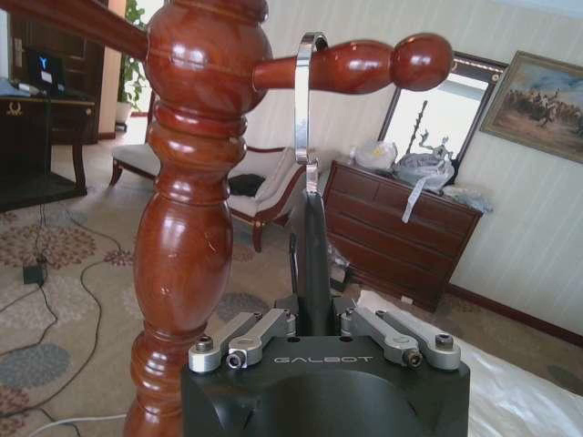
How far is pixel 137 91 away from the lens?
490.4cm

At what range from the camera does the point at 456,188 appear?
8.876 ft

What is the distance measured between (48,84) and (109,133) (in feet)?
7.363

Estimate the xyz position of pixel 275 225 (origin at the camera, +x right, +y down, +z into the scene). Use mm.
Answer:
(-180, 18, 3657)

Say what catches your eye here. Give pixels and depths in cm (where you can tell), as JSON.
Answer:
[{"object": "coat stand", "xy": [187, 218], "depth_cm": 27.4}, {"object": "clothes hanger", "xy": [302, 118]}]

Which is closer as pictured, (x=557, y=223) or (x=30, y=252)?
(x=30, y=252)

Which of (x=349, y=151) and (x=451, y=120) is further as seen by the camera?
(x=349, y=151)

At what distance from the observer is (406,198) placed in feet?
8.956

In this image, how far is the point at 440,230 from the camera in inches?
106.65

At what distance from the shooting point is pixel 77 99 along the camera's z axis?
8.696ft

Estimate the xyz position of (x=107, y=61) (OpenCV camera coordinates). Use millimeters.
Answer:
(-2151, -1875, 4103)

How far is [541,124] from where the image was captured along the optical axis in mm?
2713

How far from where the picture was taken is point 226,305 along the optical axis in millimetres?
2231

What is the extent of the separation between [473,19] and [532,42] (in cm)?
45.6

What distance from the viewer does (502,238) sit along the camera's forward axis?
9.936 ft

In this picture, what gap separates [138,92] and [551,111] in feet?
15.516

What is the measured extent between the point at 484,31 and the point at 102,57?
12.704 feet

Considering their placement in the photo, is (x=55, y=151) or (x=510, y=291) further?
(x=55, y=151)
